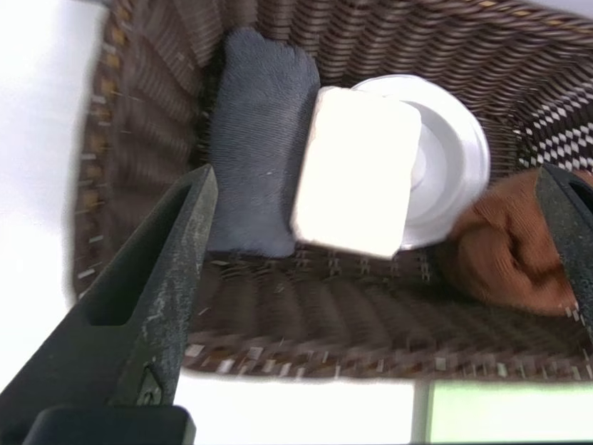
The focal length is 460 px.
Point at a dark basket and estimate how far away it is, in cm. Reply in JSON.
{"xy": [324, 313], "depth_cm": 23.9}
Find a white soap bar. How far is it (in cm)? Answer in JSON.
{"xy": [365, 124], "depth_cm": 27.3}
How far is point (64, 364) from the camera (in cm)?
6.8
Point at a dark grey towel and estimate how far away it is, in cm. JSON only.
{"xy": [271, 78], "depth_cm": 25.4}
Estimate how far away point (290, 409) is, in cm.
28.8
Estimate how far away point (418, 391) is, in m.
0.31
